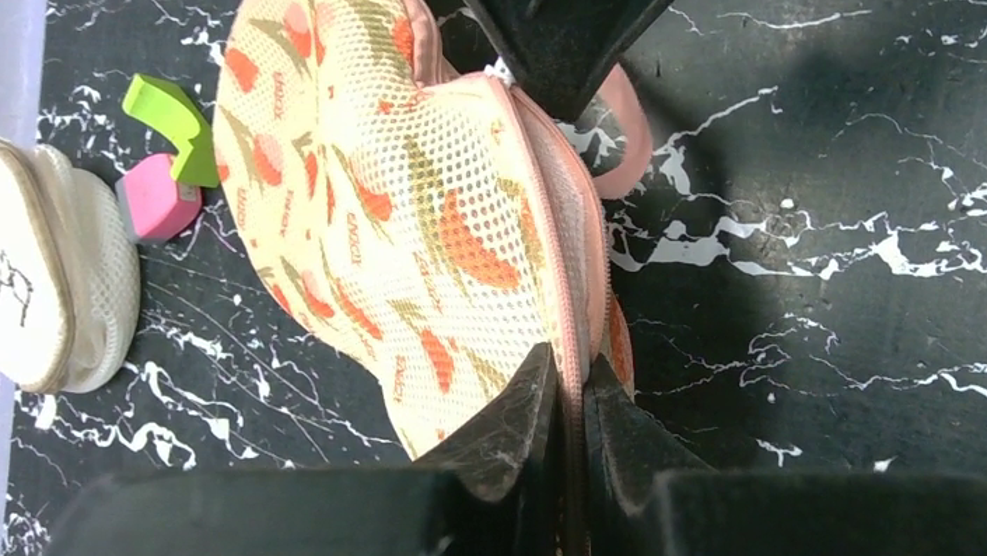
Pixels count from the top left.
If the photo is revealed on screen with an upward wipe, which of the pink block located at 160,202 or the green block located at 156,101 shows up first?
the pink block

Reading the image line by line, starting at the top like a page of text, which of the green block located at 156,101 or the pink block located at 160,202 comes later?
the pink block

